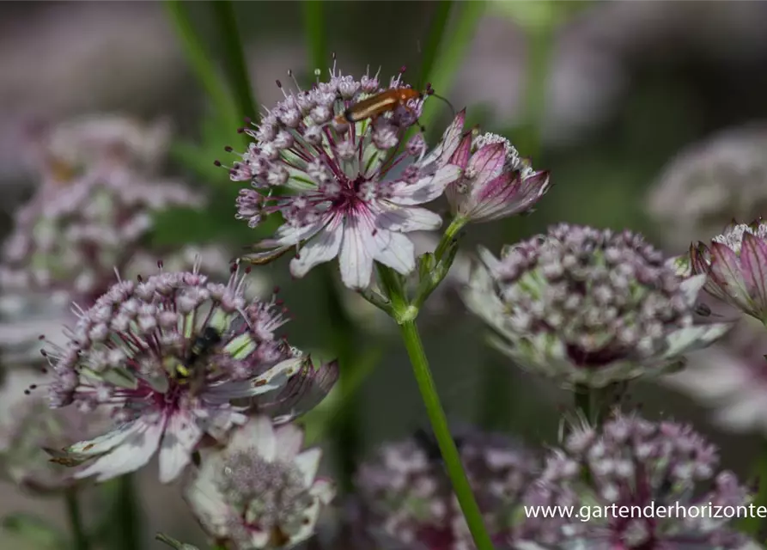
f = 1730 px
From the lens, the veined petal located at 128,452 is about 19.7 cm away.
